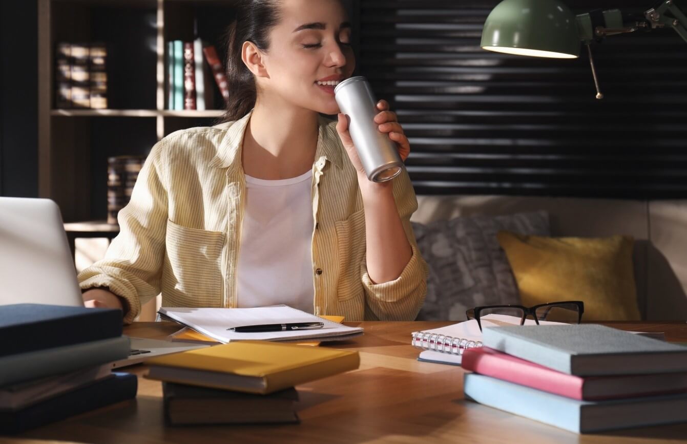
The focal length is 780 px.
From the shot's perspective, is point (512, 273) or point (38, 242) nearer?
point (38, 242)

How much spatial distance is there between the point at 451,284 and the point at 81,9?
6.46 feet

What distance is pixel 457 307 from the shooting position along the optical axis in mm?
2682

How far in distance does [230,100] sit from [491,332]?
1315mm

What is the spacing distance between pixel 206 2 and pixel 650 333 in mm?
2549

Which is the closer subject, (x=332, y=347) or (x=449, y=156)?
(x=332, y=347)

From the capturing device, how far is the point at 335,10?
167cm

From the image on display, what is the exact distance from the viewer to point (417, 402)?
849mm

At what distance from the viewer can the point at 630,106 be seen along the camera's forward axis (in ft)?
10.4

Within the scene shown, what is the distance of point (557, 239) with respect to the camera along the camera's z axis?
2.80 m

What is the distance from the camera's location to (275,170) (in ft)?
5.90

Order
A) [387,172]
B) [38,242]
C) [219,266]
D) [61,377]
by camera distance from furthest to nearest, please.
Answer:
1. [219,266]
2. [387,172]
3. [38,242]
4. [61,377]

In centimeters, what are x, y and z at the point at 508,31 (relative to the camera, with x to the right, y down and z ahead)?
(33, -37, 153)

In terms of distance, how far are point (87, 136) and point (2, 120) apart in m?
0.35

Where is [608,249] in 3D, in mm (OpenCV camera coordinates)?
(934, 96, 2744)

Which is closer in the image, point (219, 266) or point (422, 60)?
point (219, 266)

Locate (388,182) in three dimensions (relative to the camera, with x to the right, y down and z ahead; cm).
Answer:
(9, -8, 153)

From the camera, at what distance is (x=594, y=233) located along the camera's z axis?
9.54 ft

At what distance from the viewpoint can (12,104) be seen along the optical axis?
3342 millimetres

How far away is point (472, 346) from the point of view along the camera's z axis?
3.45ft

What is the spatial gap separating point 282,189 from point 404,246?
34 centimetres

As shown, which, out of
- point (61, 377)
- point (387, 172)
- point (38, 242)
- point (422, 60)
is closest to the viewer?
point (61, 377)

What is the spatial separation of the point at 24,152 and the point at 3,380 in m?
2.87
